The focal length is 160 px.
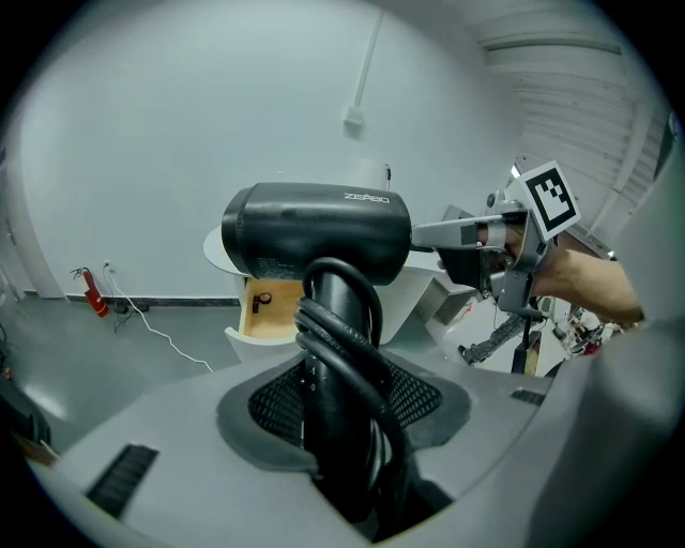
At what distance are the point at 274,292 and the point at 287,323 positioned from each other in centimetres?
15.8

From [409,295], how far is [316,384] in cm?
88.0

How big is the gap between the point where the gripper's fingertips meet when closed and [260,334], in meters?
0.521

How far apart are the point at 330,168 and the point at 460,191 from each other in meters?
1.137

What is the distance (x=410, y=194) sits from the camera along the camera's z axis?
1021 mm

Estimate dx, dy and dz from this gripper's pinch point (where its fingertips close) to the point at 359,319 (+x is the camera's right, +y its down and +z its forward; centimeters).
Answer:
(0.3, -2.4, -0.8)

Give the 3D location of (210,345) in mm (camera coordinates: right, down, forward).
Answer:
(-864, 465, 836)

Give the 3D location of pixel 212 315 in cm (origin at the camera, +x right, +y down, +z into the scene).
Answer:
(-97.7, 30.8, 100.9)

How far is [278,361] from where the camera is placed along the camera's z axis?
0.284 feet

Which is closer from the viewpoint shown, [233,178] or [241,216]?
[241,216]

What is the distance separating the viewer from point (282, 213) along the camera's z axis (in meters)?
0.104

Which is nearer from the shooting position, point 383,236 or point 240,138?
point 383,236

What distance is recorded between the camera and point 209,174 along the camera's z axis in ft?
2.020

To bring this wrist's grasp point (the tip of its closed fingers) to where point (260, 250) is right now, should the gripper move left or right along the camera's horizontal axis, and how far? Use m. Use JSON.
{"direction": "left", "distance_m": 0.066}

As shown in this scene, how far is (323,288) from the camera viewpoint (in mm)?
104

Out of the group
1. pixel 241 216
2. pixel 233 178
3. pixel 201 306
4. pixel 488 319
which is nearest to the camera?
pixel 241 216

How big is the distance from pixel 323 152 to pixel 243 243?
2.926 feet

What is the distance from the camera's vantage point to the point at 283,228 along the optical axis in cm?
10.4

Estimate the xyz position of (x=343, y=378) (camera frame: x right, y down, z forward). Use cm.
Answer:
(0.1, 5.8, 8.1)

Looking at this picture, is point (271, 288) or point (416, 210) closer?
point (271, 288)

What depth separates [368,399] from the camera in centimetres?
7.6

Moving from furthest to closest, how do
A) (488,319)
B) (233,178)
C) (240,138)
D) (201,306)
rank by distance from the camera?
(488,319), (201,306), (233,178), (240,138)

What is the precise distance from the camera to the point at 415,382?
67mm

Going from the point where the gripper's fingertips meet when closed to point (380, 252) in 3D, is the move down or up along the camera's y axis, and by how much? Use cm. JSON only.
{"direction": "up", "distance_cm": 6.9}

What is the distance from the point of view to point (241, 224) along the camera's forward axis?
4.03 inches

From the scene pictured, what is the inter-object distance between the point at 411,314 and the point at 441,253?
1.504 meters

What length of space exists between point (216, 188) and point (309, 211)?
95.3 centimetres
